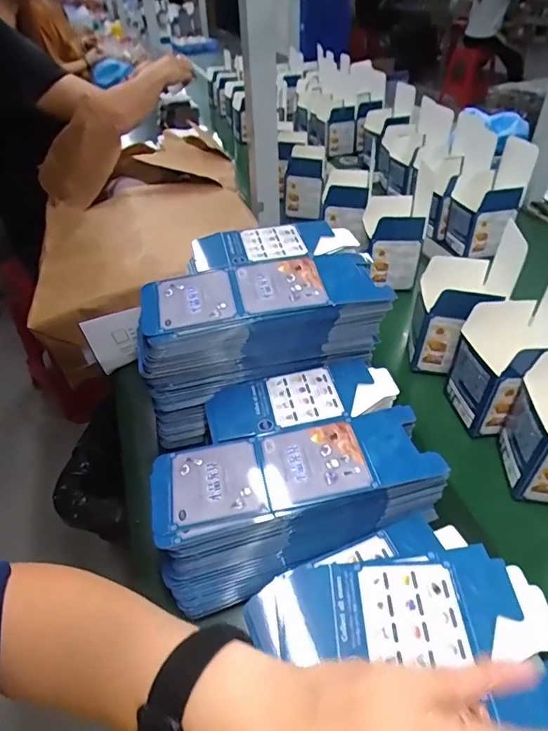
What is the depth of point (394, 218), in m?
0.697
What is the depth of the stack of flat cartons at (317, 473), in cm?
44.5
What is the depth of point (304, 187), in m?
0.931
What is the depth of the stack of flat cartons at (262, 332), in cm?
53.4
